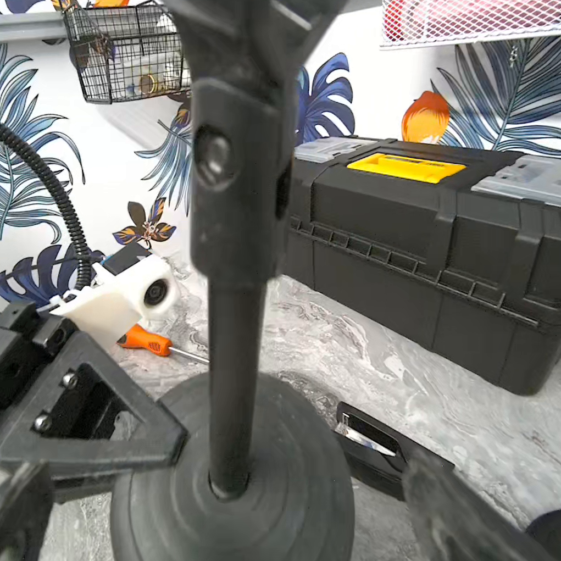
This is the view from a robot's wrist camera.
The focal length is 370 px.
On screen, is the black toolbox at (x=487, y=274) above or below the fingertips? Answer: The black toolbox at (x=487, y=274) appears above the fingertips in the photo.
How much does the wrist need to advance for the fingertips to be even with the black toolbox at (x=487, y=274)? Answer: The black toolbox at (x=487, y=274) is 256 millimeters ahead.
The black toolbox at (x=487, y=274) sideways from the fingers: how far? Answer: Maybe 241 millimeters to the right.
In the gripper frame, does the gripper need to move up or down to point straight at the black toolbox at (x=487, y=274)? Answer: It's down.
